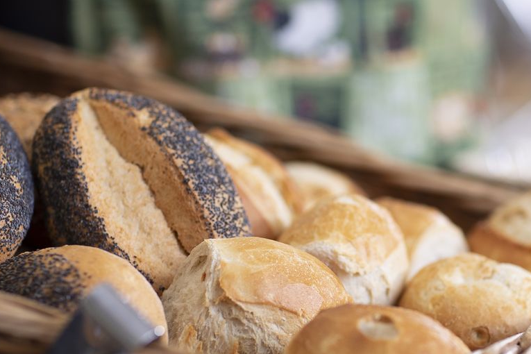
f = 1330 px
Is the bread roll at (131, 181)'s width under 1 inch?
Answer:
no
Find the depth of the bread roll at (131, 181). No need to be exact. Spell it out.
Answer:
twenty-two inches
